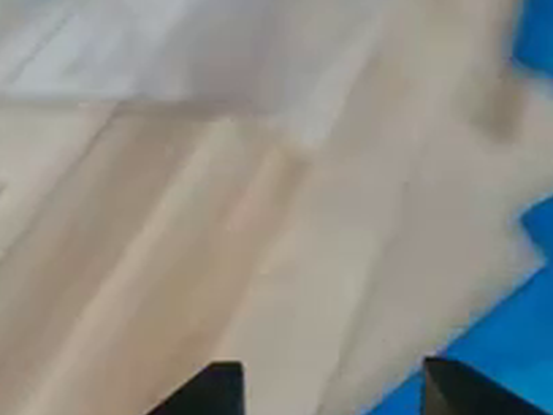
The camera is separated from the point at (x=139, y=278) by 311 mm.
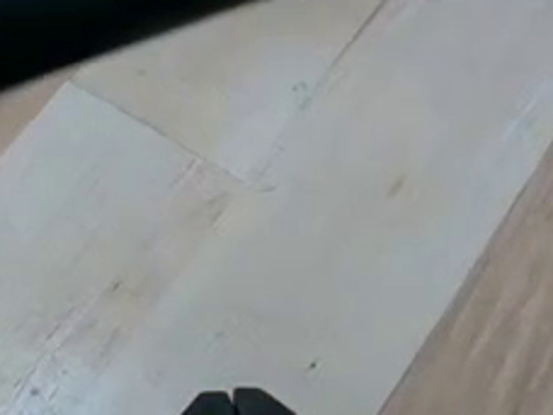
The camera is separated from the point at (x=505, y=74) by 167 mm.
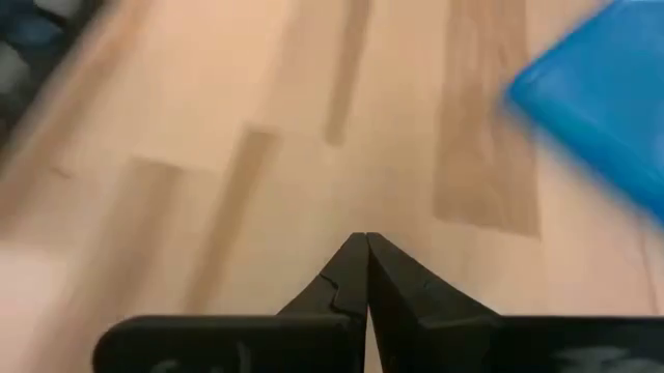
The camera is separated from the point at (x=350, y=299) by 63 mm.
